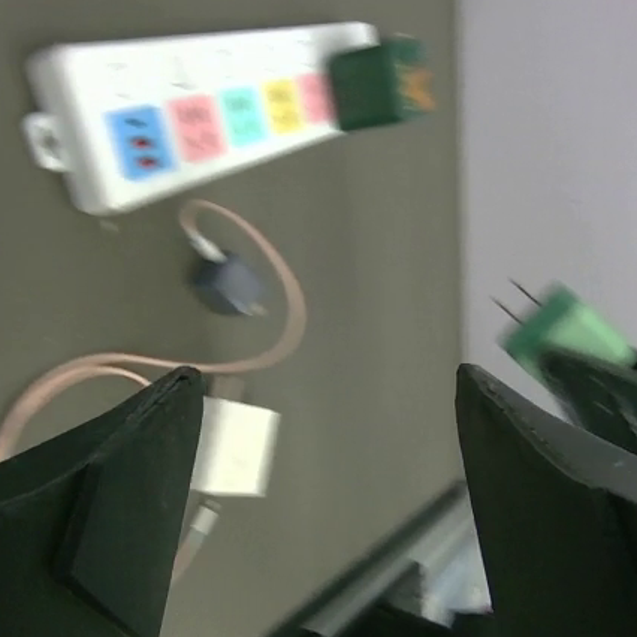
(1) Looking at this photo, what's the depth of the power strip @ x=144, y=120 (mm)?
Solution: about 306 mm
(2) Set the gripper width for the power strip @ x=144, y=120: how wide is it (mm)?
Solution: about 84 mm
(3) Find the depth of the plug @ x=562, y=322. Measure in mm.
Solution: about 262 mm
